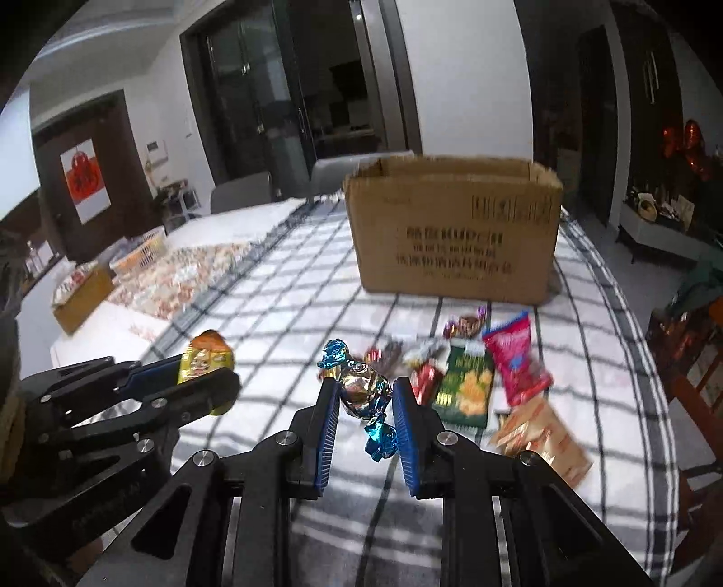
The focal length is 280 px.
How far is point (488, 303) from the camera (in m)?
0.32
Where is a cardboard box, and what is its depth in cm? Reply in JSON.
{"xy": [453, 227], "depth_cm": 26.8}
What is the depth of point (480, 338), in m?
0.28
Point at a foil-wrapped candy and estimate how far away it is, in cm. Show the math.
Pixel: (365, 394)
Edges: (344, 407), (388, 382)
Apparent span = sqrt((388 - 344)^2 + (407 - 382)^2) = 51 px
Physical span ≈ 2.3 cm
Distance from the camera = focal length * physical span / apparent span = 280 * 2.3 / 51 = 12.6 cm
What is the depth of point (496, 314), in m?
0.30
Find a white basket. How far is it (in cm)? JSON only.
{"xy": [152, 247], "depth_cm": 74.6}
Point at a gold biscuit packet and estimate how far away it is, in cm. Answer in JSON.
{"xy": [207, 353], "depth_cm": 13.3}
